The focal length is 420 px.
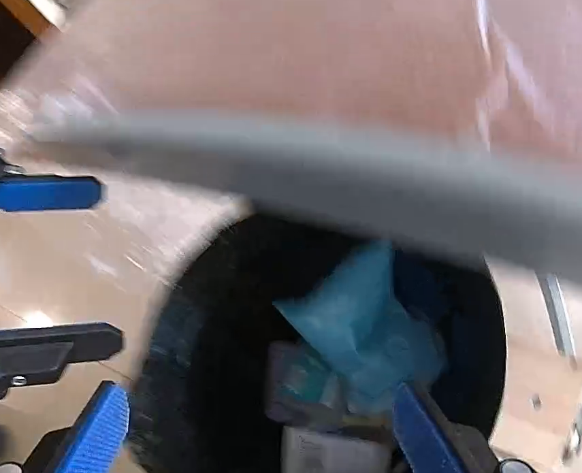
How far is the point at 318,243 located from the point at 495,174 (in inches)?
7.84

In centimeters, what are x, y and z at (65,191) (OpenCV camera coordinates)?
(-10.8, -2.4, 18.2)

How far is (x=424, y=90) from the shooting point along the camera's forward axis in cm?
15.3

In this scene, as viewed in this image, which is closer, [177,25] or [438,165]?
[438,165]

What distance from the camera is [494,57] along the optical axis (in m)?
0.150

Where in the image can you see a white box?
(331,454)

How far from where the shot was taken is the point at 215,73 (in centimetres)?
20.7

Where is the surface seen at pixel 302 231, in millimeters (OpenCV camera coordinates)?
(8, -4, 306)

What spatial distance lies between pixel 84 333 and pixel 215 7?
23.0 centimetres

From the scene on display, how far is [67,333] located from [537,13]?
0.242 m

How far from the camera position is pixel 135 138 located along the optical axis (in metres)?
0.193

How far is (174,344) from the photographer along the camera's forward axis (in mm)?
280

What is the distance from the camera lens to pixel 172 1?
0.292 m

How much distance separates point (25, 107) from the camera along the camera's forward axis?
0.308 metres

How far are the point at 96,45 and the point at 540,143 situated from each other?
0.337m

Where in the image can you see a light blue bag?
[358,322]

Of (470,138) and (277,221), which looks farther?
(277,221)

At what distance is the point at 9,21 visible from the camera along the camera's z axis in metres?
2.308

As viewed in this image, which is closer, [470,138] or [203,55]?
[470,138]
